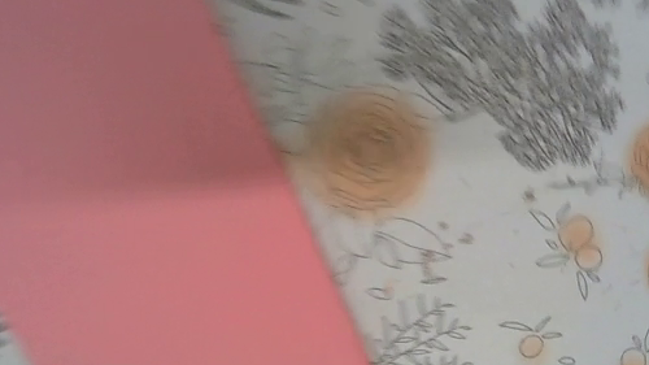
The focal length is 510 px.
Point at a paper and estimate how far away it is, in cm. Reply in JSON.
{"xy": [133, 221], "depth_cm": 16.2}
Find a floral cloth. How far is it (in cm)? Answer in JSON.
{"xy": [522, 96], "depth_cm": 17.2}
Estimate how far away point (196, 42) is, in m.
0.160
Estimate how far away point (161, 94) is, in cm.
16.0
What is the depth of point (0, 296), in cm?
16.0
